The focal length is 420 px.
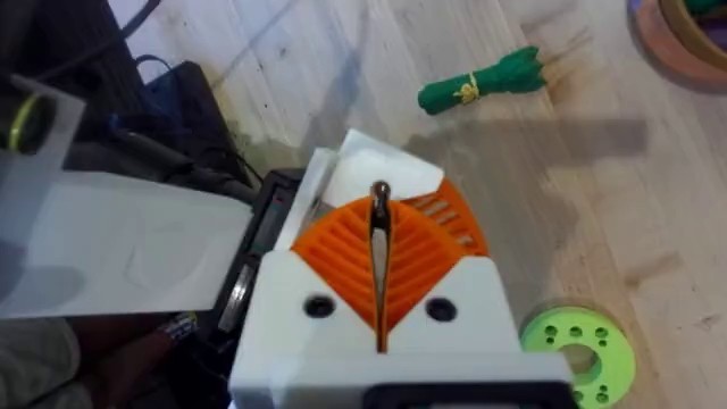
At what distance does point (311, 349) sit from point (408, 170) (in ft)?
0.377

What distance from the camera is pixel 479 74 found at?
1.049 ft

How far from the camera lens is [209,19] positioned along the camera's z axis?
41.3cm

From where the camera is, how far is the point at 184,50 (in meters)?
0.427

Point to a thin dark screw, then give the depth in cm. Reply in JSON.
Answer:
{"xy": [381, 222], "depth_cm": 16.5}

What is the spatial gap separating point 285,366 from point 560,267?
31.1cm

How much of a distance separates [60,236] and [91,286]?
0.070 feet

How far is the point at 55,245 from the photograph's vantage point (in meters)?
0.126

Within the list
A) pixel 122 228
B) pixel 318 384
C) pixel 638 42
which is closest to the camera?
pixel 318 384

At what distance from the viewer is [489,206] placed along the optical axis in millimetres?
358

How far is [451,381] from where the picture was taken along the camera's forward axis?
9.1 cm

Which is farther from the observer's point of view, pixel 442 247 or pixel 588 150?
pixel 588 150

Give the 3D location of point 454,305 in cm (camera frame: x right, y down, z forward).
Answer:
(2.4, 3.0, 11.5)

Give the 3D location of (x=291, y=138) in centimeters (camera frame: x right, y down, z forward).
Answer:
(-7.5, -5.9, 40.4)

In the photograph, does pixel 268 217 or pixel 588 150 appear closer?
pixel 268 217

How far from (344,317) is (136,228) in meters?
0.087

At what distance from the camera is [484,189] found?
0.356 meters

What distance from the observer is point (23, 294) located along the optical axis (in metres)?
0.123
